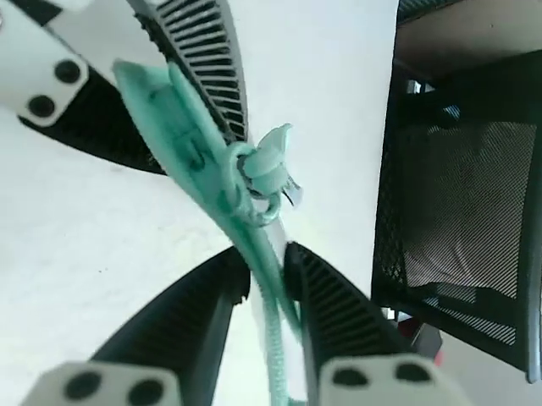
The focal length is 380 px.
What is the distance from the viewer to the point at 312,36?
424mm

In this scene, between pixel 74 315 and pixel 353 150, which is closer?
pixel 74 315

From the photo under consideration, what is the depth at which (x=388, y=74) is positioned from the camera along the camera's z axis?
525 mm

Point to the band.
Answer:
(255,255)

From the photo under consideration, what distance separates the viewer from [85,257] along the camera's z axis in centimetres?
29.1

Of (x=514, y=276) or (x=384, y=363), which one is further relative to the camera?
(x=514, y=276)

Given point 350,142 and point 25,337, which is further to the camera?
point 350,142

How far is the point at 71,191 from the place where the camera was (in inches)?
11.03

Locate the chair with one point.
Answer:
(461,212)

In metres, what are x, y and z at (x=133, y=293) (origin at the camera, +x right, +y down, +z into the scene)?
(-0.120, 0.075, 0.320)

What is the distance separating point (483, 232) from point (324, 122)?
34.9cm

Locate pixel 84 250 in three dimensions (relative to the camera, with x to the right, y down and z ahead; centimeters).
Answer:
(-14.6, 3.6, 29.0)

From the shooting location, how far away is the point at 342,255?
0.501 meters

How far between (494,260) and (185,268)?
503mm

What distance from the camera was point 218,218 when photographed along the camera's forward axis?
12.2 centimetres

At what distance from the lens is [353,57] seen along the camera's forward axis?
1.553ft

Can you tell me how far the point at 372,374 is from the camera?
0.077m

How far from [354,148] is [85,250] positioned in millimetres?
336

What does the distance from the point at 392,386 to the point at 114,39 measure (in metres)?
0.305
